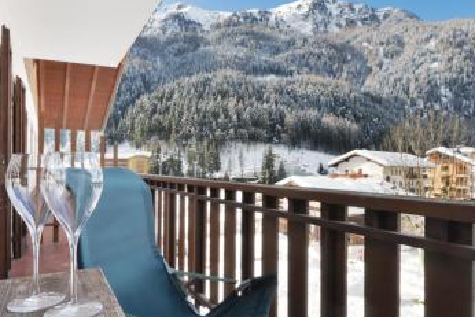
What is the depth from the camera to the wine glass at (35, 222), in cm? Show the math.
Opposite edges: (34, 154), (35, 311)
True size across the line of sight: about 31.6 cm
Size in the image = sqrt((35 - 34)^2 + (311 - 154)^2) = 157 px
Focal length: about 400 px
Distance = focal length * true size / size in the image = 400 * 31.6 / 157 = 80.5 cm
